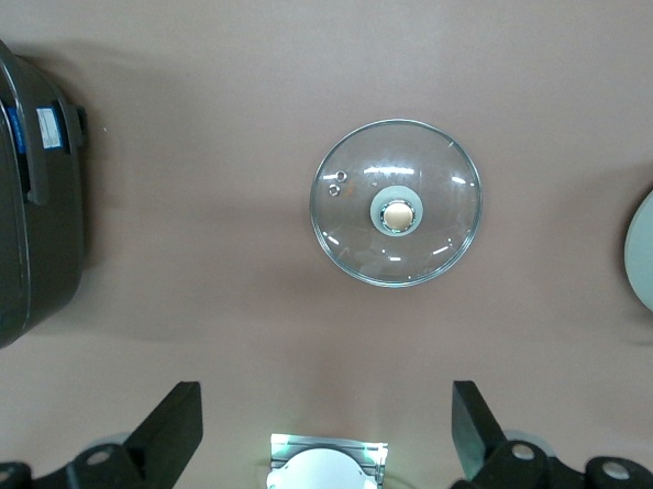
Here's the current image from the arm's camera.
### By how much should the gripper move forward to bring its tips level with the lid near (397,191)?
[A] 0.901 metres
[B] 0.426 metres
B

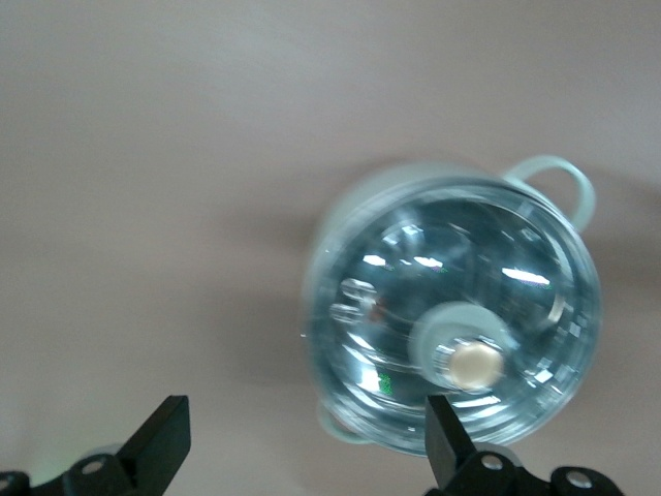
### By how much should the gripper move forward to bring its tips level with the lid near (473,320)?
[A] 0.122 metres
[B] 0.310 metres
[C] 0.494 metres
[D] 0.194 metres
A

